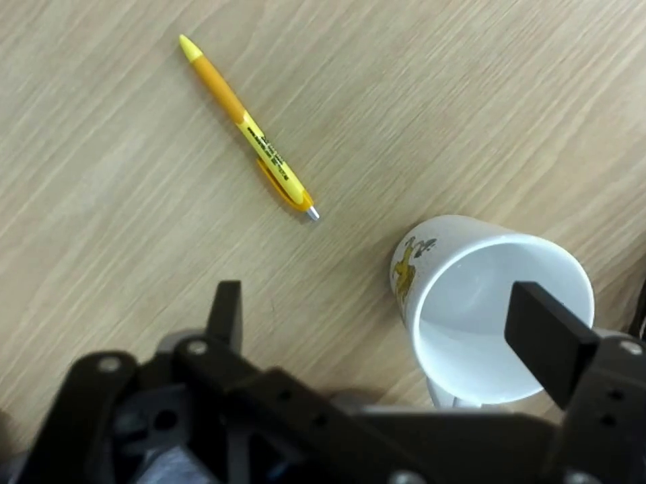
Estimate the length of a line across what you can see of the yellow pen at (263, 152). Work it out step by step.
Real size ≈ 13.5 cm
Opposite edges: (179, 39), (314, 220)
Apparent size = √((314 − 179)² + (220 − 39)²) = 226 px
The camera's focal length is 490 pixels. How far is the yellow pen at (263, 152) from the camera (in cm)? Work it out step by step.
Depth = focal length × real size ÷ apparent size = 490 × 13.5 ÷ 226 = 29.3 cm
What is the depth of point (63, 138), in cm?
30.2
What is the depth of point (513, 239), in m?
0.24
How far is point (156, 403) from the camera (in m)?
0.11
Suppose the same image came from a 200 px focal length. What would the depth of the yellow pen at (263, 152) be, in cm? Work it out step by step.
Depth = focal length × real size ÷ apparent size = 200 × 13.5 ÷ 226 = 11.9 cm
